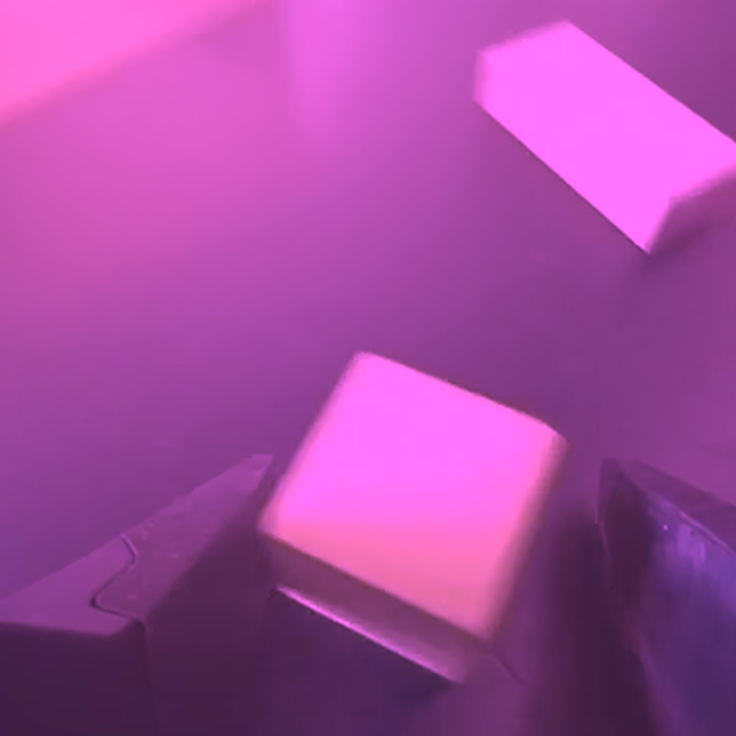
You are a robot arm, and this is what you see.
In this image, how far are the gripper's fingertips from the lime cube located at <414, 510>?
2.3 centimetres.
